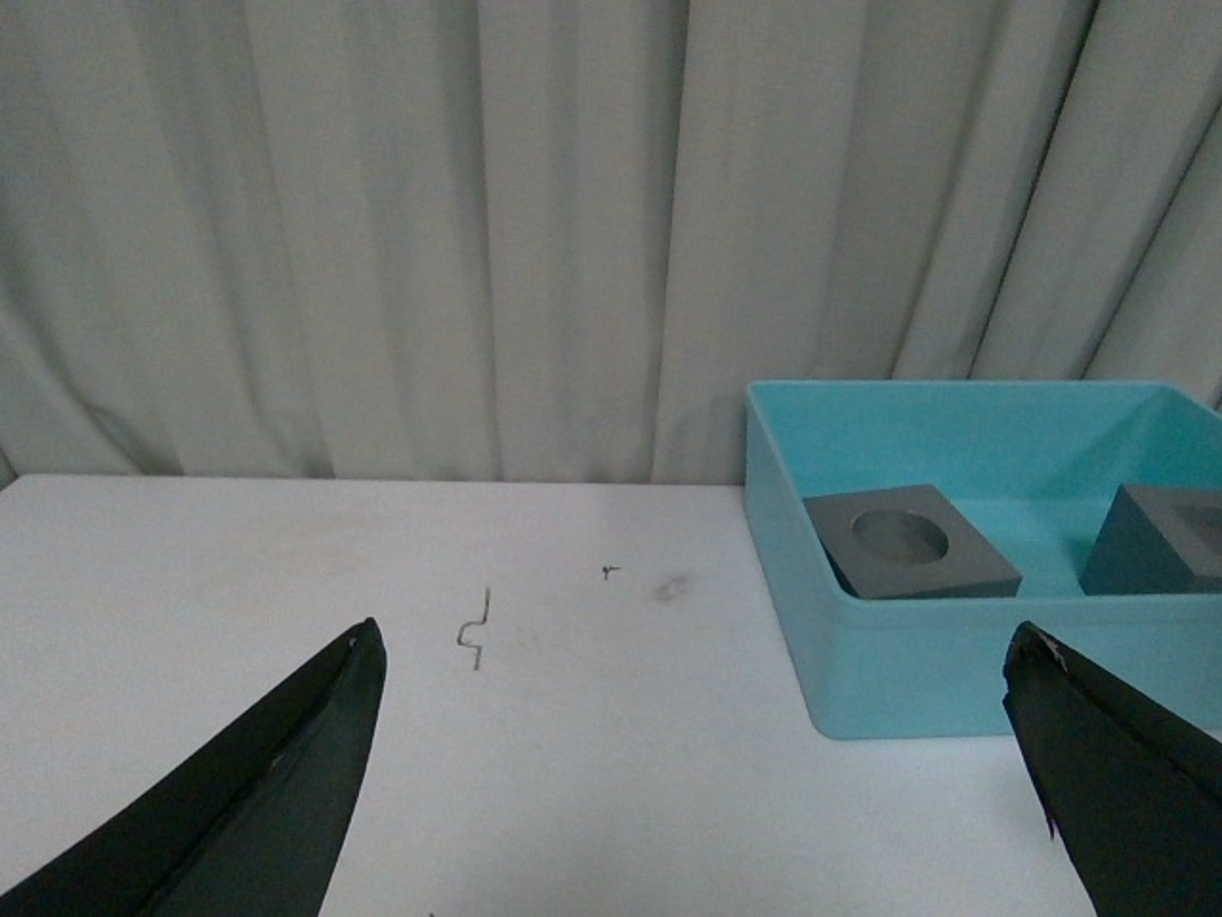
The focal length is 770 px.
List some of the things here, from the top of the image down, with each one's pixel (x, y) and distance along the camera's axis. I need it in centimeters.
- gray curtain: [417, 239]; 48.4 cm
- dark gray foam block: [1154, 539]; 42.7 cm
- dark gray foam block: [909, 541]; 42.4 cm

